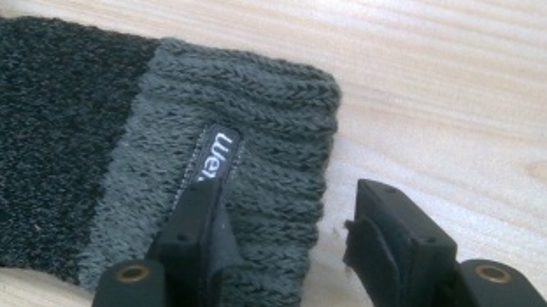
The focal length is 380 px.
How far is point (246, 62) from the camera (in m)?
0.137
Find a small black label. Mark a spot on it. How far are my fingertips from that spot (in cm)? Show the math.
Where the fingertips would meet: pixel (283, 204), depth: about 11.2 cm
Small black label: pixel (214, 160), depth: about 12.6 cm
Ahead = object depth - fingertip depth = 12.6 - 11.2 = 1.4 cm
Right of the fingertips: about -2.2 cm
Down from the fingertips: about -1.4 cm
Distance = sqrt(ahead^2 + right^2 + down^2) = sqrt(1.4^2 + (-2.2)^2 + (-1.4)^2) = 3.0 cm
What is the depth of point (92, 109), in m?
0.145
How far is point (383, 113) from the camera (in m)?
0.152
